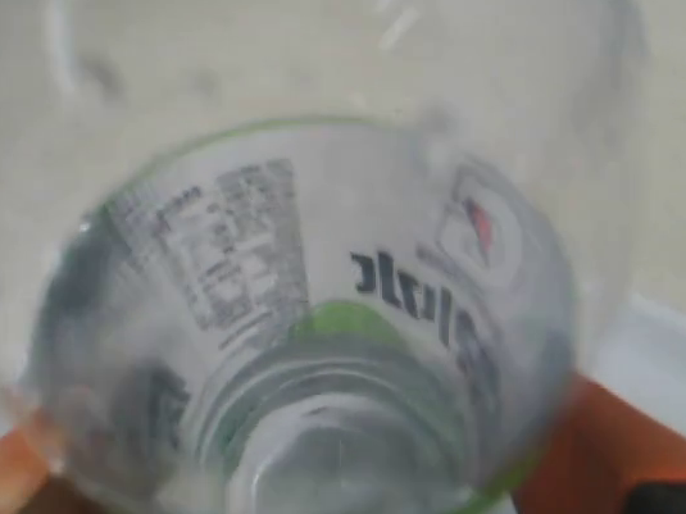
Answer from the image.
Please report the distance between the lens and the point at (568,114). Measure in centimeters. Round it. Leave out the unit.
32
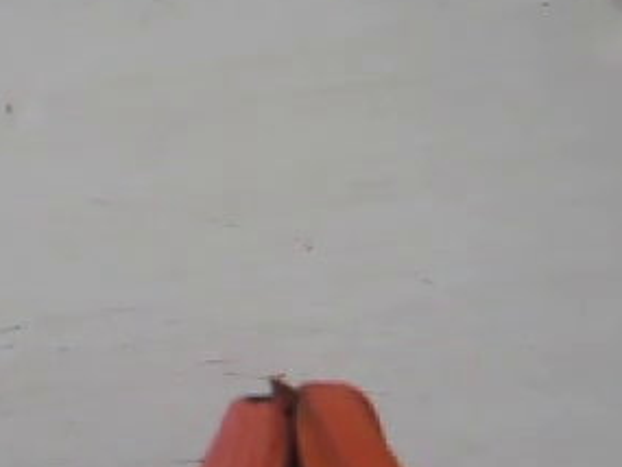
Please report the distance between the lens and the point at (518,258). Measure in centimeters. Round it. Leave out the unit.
40
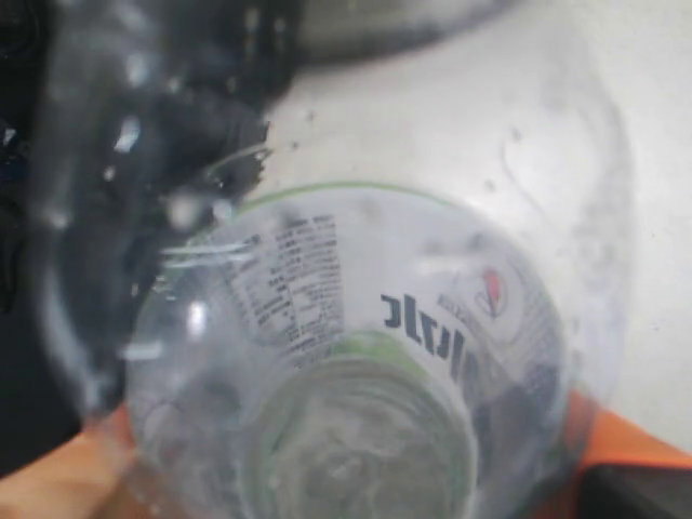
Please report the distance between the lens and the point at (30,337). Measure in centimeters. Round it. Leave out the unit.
28
